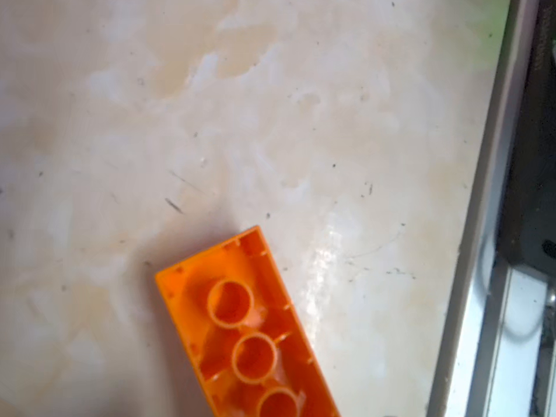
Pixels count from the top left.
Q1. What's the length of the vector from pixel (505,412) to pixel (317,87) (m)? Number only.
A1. 0.139

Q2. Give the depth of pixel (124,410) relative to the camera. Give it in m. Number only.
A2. 0.116

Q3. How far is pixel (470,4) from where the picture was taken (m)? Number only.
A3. 0.179

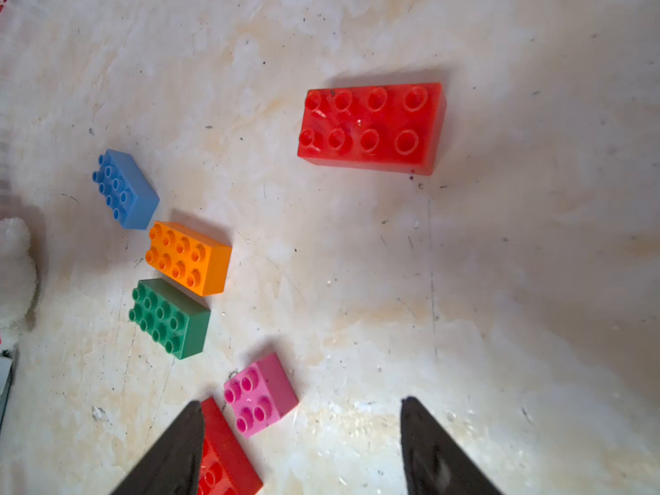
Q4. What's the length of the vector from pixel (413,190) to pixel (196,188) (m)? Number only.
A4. 0.159

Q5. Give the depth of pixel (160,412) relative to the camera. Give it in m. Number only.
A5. 0.239

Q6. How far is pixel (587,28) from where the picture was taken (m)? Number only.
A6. 0.128

